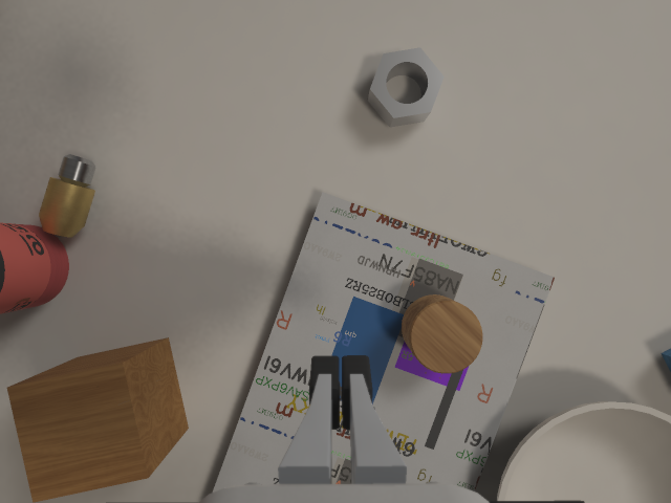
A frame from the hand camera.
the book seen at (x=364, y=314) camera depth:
22.2 centimetres.
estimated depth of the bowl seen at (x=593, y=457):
22.9 centimetres.
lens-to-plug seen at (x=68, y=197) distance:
21.2 centimetres.
